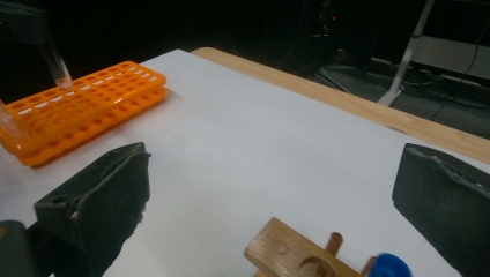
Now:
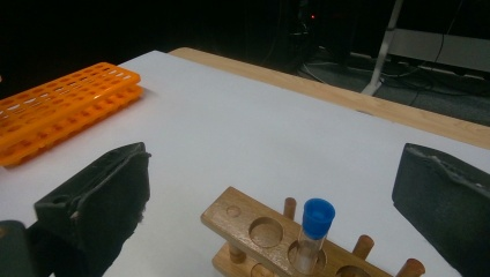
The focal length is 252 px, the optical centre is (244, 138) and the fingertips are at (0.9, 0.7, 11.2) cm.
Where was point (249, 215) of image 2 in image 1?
[297, 253]
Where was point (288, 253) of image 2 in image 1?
out of view
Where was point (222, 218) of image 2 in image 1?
[268, 255]
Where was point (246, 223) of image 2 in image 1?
[295, 263]
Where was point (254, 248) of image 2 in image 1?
out of view
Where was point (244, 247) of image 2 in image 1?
out of view
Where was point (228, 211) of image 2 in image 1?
[274, 247]
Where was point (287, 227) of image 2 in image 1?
[338, 271]
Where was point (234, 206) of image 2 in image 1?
[280, 241]
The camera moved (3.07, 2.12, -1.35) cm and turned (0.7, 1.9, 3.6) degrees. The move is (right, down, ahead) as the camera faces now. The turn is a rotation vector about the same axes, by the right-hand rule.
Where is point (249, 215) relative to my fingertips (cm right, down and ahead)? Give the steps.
Same point in image 1: (297, 253)
Lens distortion: small
Without the rotation = (297, 253) rotated by (-0.7, -1.9, -3.6) degrees = (296, 253)
Parallax in x = 296 - 249 = 47 px
Pixels from centre = 296 - 244 = 52 px
Depth = (focal length · move right - pixels from centre · move ahead) / parallax = (252 · 3.07 - 52 · (-1.35)) / 47 = (773.64 - (-70.2)) / 47 = 843.84 / 47 = 18.0 cm
Right of the camera = (x - centre x) · depth / focal length = (249 - 244) · 18.0 / 252 = 0.4 cm
Down from the camera = (y - centre y) · depth / focal length = (215 - 138) · 18.0 / 252 = 5.5 cm
Offset = (right, down, depth) - fingertips = (0.4, 5.5, 18.0) - (0.9, 0.7, 11.2) = (-0.5, 4.8, 6.8) cm
If I closed now, would that point be between the fingertips? no
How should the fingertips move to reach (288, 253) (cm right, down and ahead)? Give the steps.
Same point in image 1: out of view, so can't triangulate
Depth ≈ 16.0 cm
Right of the camera = (x - centre x) · depth / focal length = (288 - 244) · 16.0 / 252 = 2.8 cm
Down from the camera = (y - centre y) · depth / focal length = (253 - 138) · 16.0 / 252 = 7.3 cm
Offset = (right, down, depth) - fingertips = (2.8, 7.3, 16.0) - (0.9, 0.7, 11.2) = (1.9, 6.6, 4.8) cm
If I closed now, would that point be between the fingertips? no
